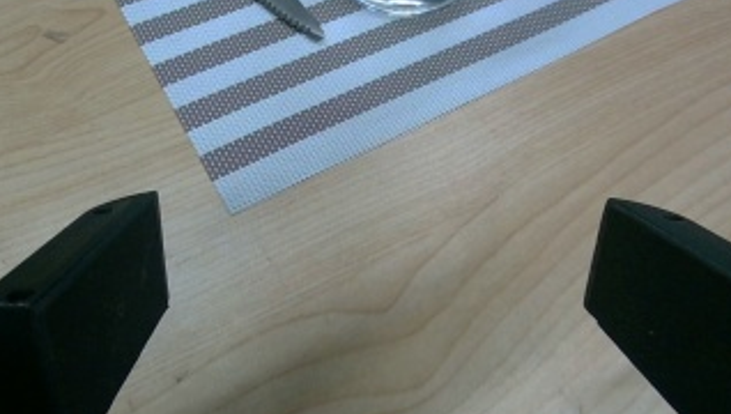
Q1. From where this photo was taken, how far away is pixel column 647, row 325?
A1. Around 0.086 metres.

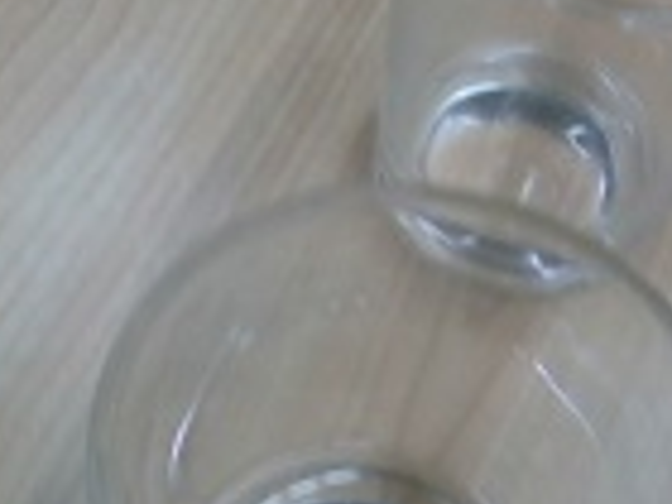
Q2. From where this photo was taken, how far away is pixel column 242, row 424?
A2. Around 0.204 metres.

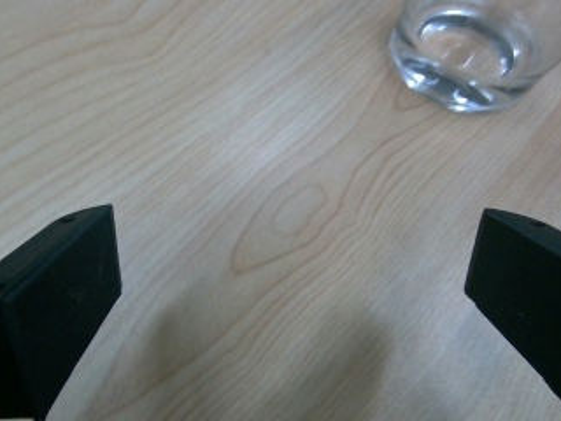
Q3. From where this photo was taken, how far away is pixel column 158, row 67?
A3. Around 0.159 metres.

